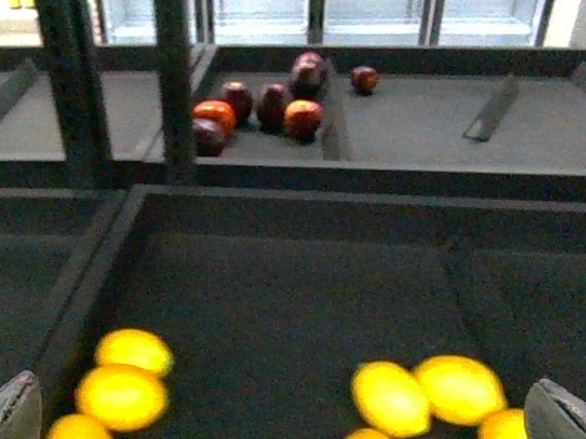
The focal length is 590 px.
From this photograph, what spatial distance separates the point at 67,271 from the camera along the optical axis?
71.6cm

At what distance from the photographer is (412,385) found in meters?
0.587

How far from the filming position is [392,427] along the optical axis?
1.861ft

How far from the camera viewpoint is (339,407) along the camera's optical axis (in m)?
0.622

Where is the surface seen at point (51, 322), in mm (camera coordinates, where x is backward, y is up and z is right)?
(-626, -115, -269)

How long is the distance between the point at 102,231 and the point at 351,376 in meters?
0.394

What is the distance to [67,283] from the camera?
692mm

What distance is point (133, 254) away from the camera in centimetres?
82.8

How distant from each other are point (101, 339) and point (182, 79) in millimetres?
387

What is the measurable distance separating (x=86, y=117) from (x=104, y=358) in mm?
380

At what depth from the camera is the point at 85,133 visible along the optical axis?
845 millimetres

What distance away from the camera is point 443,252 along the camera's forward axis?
0.899m

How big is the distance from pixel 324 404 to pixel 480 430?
6.13 inches

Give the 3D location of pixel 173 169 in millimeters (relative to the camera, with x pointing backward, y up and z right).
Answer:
(-895, 76, -182)

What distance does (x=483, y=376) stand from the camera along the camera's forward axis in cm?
59.1

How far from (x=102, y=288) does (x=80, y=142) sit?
10.26 inches

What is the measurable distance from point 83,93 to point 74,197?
155 millimetres

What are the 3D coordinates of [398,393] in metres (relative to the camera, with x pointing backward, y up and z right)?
(-0.574, -0.170, 0.102)
